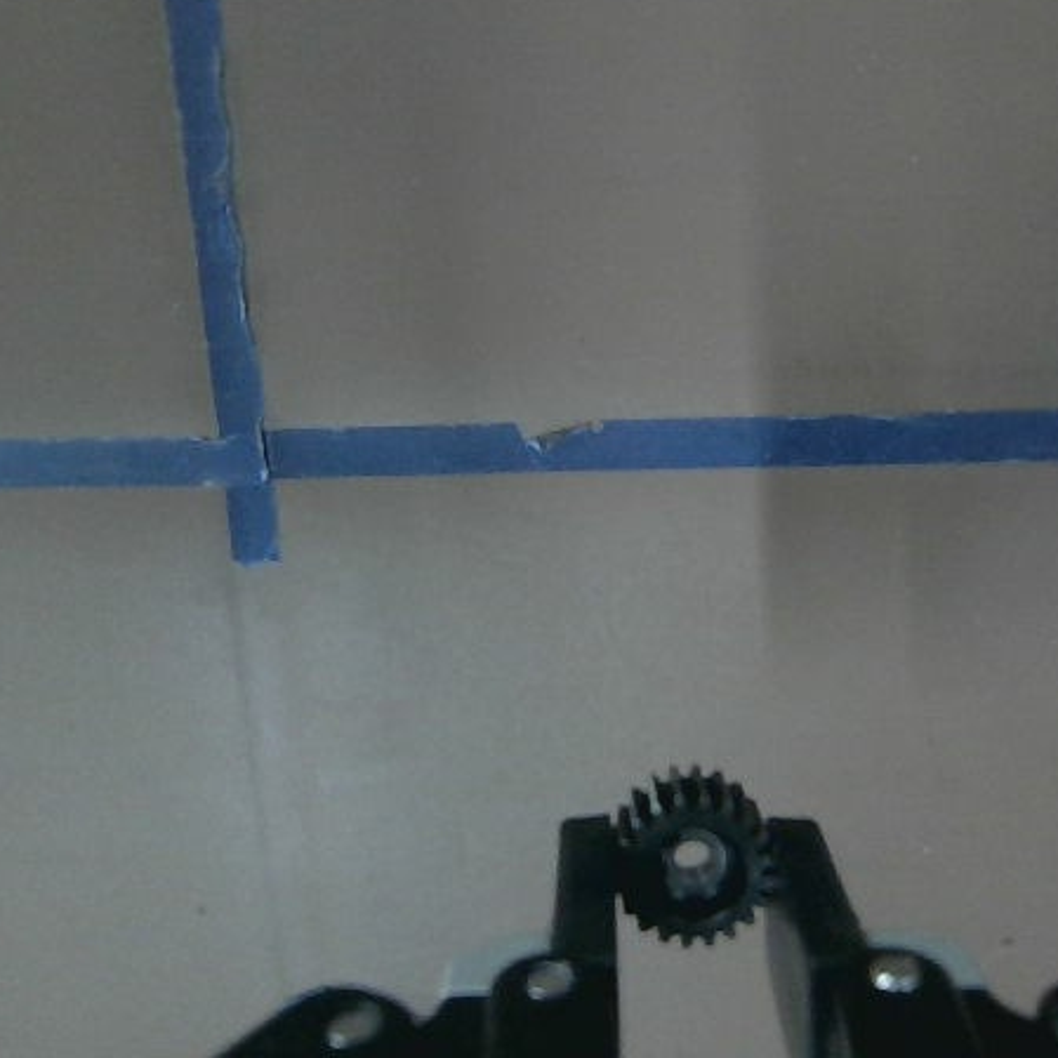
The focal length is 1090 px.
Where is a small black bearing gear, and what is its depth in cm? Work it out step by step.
Position in the image: (693, 844)
Endpoints: (692, 769), (699, 938)
Size in pixels = √((699 − 692)² + (938 − 769)²) = 169 px
Real size ≈ 2.2 cm
Depth = focal length × real size / size in pixels = 1090 × 2.2 / 169 = 14.2 cm
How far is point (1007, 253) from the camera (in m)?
0.196
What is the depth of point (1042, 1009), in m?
0.107
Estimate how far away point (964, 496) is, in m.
0.207
